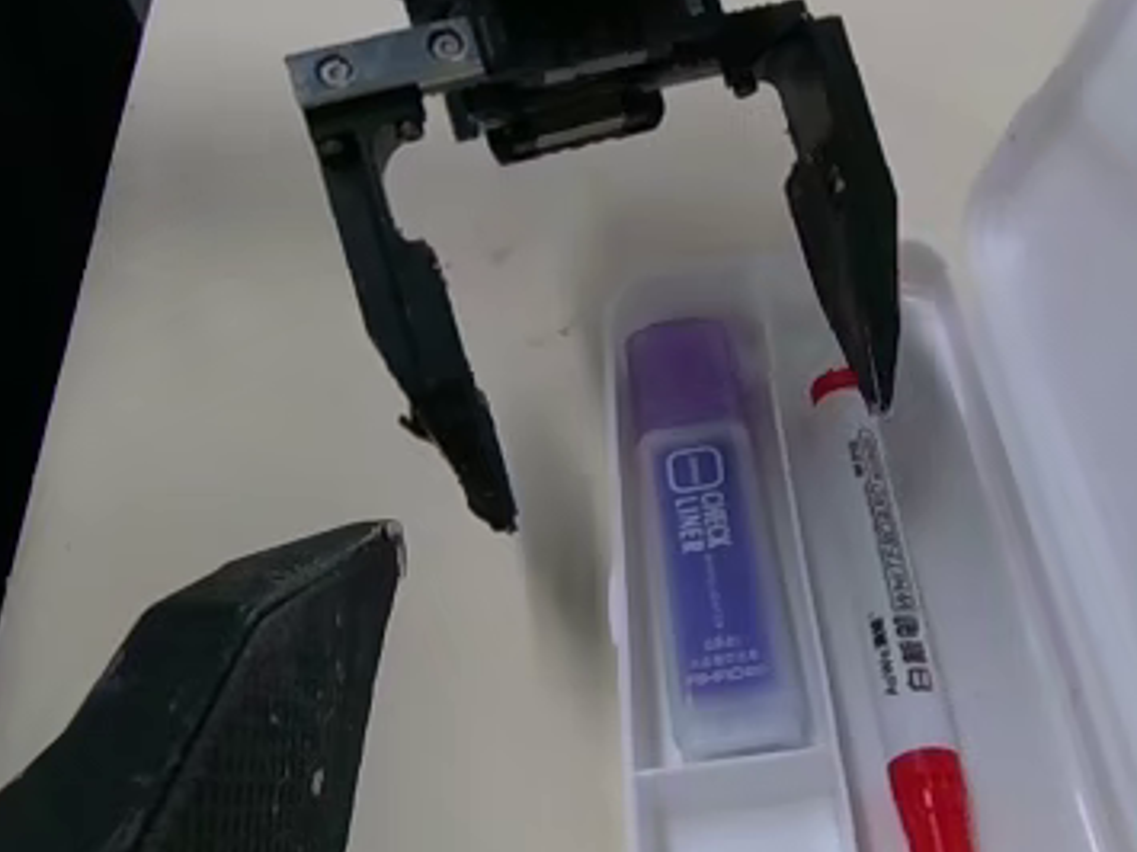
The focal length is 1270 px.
How wide is the chunky lavender marker at (x=735, y=687), for grasping purposes in cm? 2.5
